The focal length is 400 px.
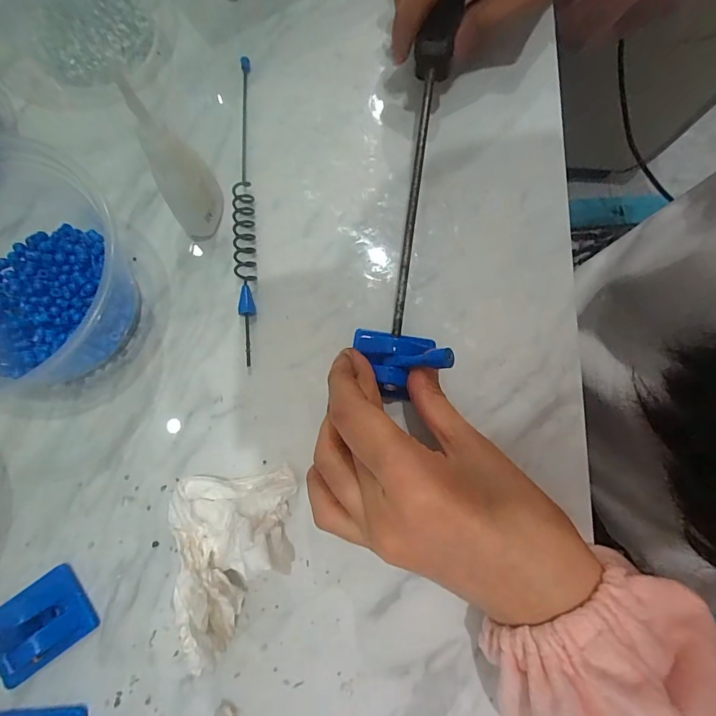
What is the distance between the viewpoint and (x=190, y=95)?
24.8 centimetres

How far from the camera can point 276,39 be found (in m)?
0.251

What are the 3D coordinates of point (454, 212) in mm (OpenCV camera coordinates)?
(57, -86, 236)

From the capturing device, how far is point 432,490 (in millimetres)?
138

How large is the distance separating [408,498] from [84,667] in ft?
0.587

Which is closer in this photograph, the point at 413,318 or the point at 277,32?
the point at 413,318

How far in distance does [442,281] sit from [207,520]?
0.566ft

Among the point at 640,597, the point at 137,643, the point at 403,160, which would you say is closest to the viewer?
the point at 640,597

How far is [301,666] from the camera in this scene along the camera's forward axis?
0.616 feet

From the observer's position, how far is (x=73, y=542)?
0.646 ft

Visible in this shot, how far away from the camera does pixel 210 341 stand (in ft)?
0.713

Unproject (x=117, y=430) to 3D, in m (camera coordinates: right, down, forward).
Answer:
(-0.125, 0.038, 0.208)

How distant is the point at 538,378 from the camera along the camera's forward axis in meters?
0.217

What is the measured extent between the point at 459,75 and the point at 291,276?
170mm

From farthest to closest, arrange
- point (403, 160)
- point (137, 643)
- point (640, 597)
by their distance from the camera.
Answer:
point (403, 160) > point (137, 643) > point (640, 597)

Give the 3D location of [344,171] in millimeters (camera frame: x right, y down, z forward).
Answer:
(-8, -112, 239)

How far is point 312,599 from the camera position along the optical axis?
0.193 metres

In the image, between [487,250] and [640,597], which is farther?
[487,250]

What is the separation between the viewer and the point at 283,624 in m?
0.191

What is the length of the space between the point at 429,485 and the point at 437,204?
168 millimetres

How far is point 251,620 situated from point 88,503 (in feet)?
0.329

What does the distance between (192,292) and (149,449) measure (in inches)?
3.42

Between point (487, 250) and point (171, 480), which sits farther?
point (487, 250)
